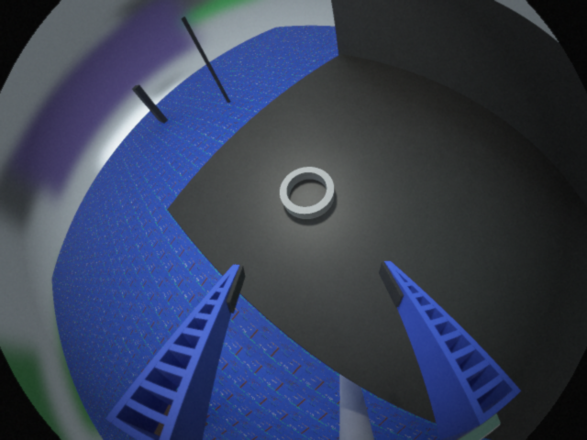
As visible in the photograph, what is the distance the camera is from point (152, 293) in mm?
1282

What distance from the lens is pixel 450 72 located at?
0.39m

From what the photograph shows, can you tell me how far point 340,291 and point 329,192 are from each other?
175mm

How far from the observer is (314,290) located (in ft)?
1.03

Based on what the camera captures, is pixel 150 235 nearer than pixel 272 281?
No

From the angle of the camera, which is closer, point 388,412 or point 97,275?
point 388,412

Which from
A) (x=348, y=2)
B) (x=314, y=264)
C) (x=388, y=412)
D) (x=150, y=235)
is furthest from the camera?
(x=150, y=235)

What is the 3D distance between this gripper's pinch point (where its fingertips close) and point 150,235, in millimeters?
1942

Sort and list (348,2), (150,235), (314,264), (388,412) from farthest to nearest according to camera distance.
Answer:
(150,235) → (388,412) → (348,2) → (314,264)

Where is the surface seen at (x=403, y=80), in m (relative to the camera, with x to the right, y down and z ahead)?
(0.375, -0.479, 0.489)

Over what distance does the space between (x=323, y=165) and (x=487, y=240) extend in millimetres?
390

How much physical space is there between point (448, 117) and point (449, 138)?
101 mm

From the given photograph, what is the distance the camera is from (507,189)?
0.28 meters

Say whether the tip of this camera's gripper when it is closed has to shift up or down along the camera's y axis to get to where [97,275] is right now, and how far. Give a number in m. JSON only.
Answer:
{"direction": "down", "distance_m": 0.658}

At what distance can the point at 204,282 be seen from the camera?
4.038 ft

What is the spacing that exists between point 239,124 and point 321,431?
8.557ft

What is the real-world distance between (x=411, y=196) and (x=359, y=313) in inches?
9.38

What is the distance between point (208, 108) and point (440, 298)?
282.4 cm

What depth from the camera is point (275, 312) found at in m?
0.31

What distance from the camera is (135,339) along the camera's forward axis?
1143 mm

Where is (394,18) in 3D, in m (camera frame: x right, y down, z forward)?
(0.340, -0.676, 0.354)

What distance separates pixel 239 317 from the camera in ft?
3.58

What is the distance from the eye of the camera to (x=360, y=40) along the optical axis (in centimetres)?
51.8

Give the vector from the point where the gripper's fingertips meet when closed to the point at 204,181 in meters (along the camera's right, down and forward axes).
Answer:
(-0.241, -0.129, 0.344)

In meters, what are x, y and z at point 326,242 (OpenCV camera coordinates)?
(0.058, 0.039, 0.341)

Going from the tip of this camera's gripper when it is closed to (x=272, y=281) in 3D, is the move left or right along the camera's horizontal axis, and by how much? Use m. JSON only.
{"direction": "left", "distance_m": 0.049}
